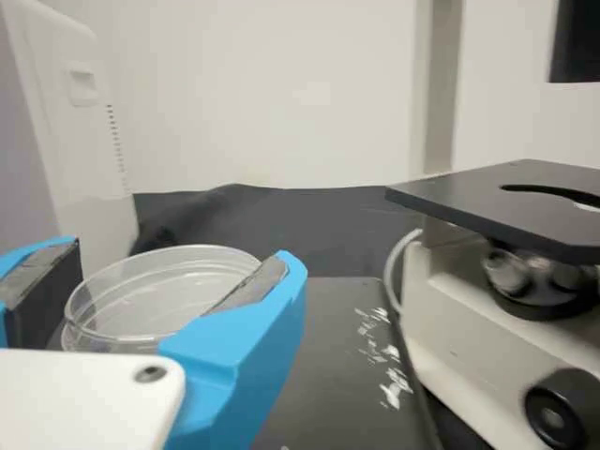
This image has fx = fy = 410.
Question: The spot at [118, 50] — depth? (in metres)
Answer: 1.094 m

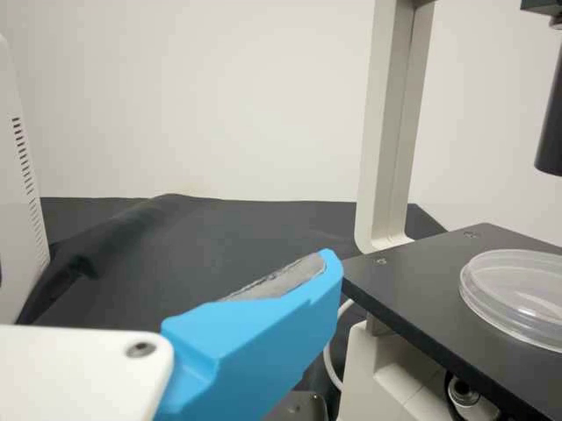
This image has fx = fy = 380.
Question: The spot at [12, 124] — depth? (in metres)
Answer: 0.559 m

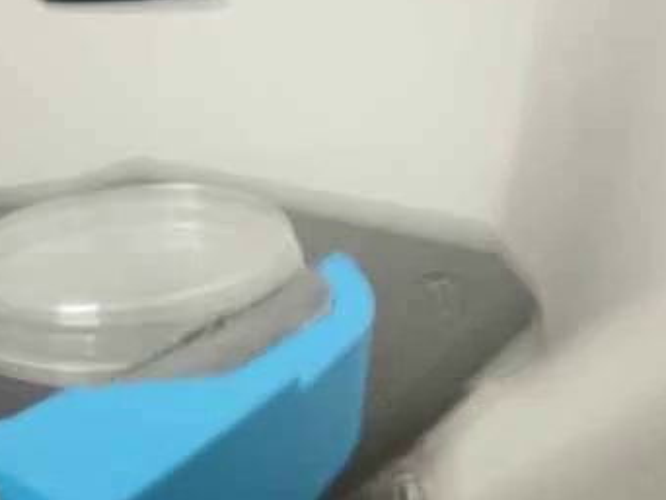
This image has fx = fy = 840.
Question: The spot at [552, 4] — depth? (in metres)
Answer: 0.436 m

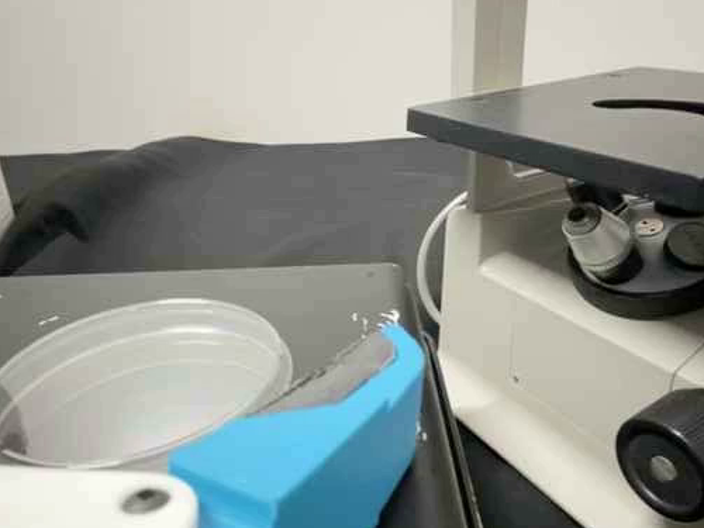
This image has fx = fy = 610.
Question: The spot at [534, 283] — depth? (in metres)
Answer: 0.308 m

